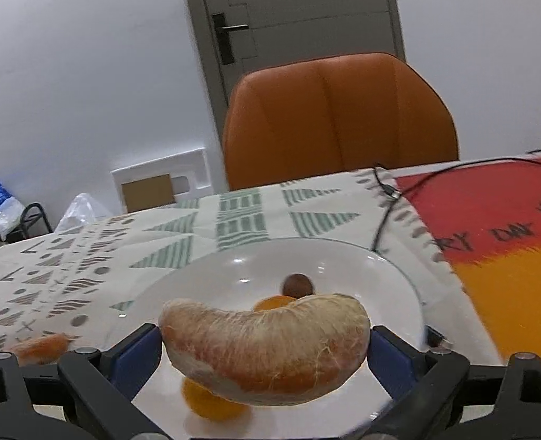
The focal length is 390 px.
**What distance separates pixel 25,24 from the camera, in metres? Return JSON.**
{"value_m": 1.423}

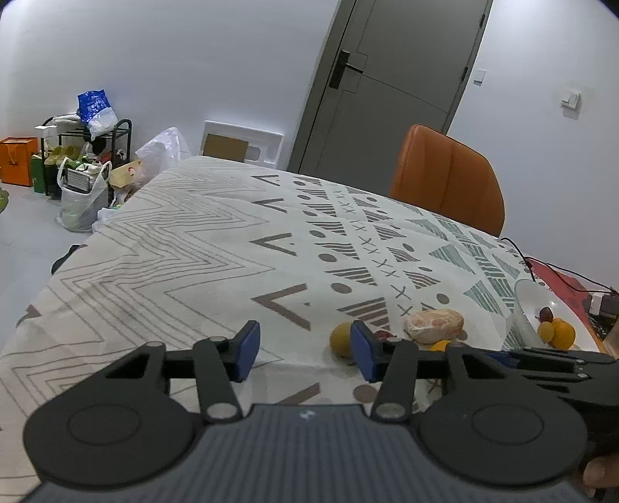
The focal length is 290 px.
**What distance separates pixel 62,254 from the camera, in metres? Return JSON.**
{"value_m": 1.008}

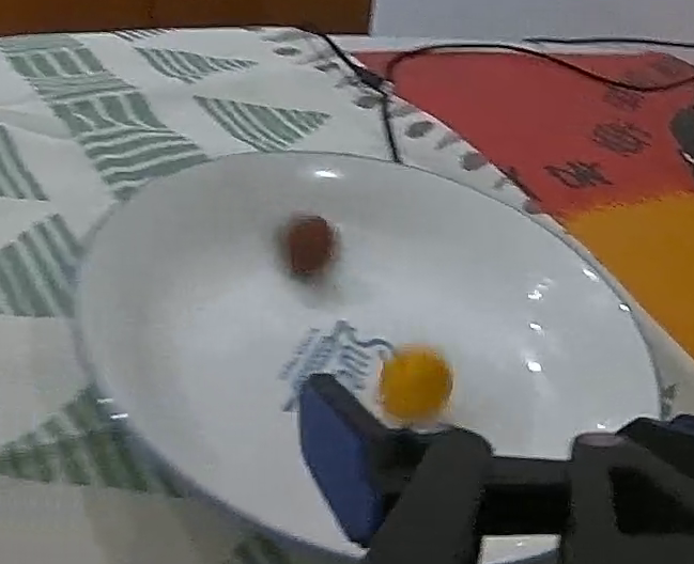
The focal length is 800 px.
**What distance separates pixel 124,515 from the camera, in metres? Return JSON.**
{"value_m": 0.217}

